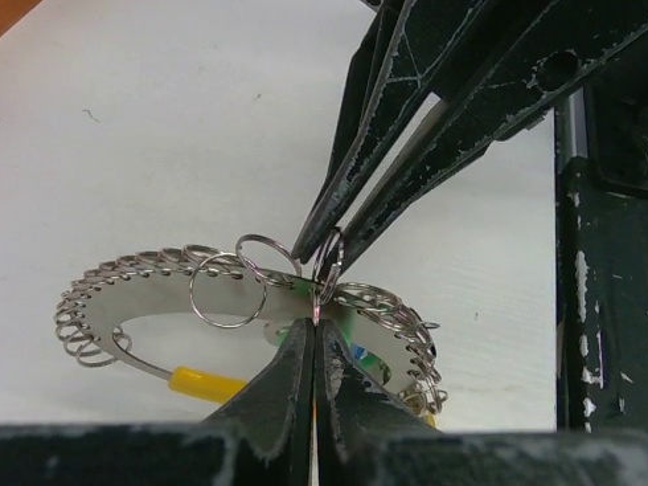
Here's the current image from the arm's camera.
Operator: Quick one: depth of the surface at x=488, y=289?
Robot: 28.8cm
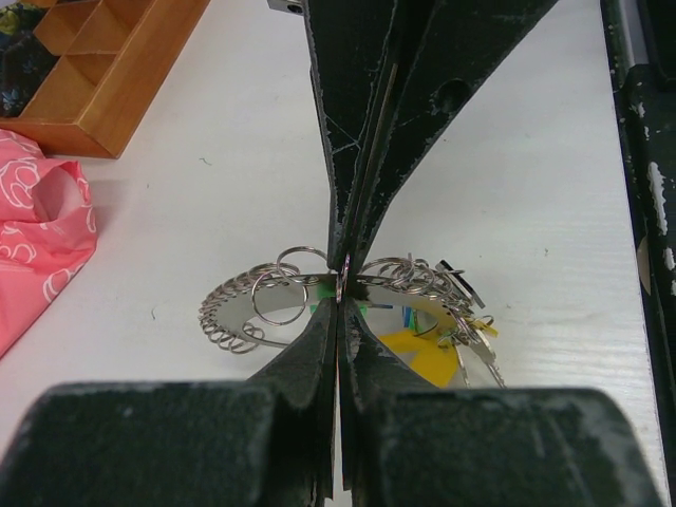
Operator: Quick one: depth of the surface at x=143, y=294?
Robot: 30.8cm
